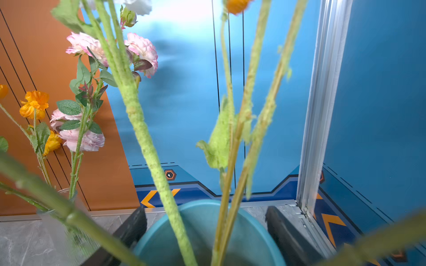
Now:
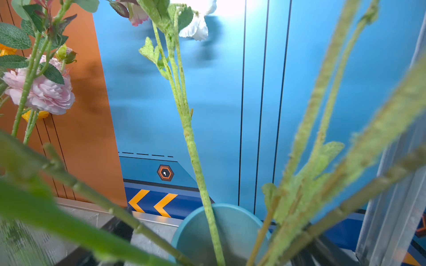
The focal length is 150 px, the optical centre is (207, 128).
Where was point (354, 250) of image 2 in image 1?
[295, 199]
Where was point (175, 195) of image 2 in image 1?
[178, 189]
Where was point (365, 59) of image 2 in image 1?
[287, 89]
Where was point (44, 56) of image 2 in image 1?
[89, 118]
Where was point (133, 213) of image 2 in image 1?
[145, 209]
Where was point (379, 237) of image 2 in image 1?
[305, 188]
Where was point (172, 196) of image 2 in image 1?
[176, 190]
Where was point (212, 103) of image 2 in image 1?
[200, 122]
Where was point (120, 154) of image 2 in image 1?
[131, 167]
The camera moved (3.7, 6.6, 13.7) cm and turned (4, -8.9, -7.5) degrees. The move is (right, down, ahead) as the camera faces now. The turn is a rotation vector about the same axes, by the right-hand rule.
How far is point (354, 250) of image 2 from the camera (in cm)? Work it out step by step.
In image 1: (295, 199)
Lens distortion: small, but non-square pixels can throw off triangulation
Depth ≈ 32.0 cm
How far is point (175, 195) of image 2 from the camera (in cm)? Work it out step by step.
In image 1: (178, 189)
Lens distortion: small, but non-square pixels can throw off triangulation
Depth ≈ 39.6 cm
